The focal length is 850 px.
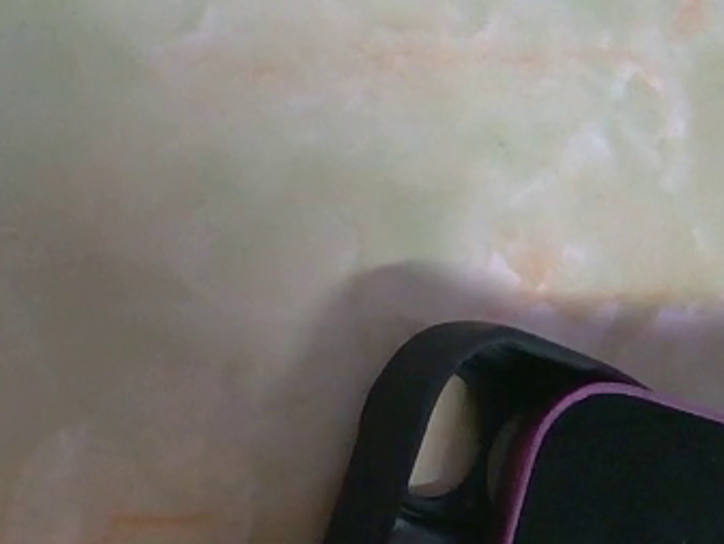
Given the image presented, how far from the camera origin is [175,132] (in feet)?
0.299

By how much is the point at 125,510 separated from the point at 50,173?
0.115 feet

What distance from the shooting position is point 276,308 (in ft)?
0.322

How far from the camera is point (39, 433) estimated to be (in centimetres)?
8.2

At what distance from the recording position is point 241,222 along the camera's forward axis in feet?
0.314

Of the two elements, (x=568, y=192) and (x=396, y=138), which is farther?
(x=568, y=192)

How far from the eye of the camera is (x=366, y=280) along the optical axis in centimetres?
10.6

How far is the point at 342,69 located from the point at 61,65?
3.4 centimetres

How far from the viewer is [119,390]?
8.7 centimetres

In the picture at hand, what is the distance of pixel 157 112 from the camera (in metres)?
0.090

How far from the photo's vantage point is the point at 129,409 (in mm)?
88

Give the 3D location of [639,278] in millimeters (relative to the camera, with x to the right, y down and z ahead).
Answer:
(46, 1, 140)

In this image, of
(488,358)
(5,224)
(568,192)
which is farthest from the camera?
(568,192)

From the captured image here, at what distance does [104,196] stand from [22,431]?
0.080 feet

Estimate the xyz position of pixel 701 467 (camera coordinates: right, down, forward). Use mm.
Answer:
(49, 28, 121)

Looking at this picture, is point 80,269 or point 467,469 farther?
point 467,469

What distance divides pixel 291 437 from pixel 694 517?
0.063m

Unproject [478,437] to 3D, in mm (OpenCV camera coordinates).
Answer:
(16, 22, 113)

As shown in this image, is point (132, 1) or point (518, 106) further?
point (518, 106)

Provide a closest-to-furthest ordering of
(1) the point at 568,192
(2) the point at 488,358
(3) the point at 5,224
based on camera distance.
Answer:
(3) the point at 5,224, (2) the point at 488,358, (1) the point at 568,192

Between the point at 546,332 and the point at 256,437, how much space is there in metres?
0.051

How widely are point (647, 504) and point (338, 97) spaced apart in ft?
0.230

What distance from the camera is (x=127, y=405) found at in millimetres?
88
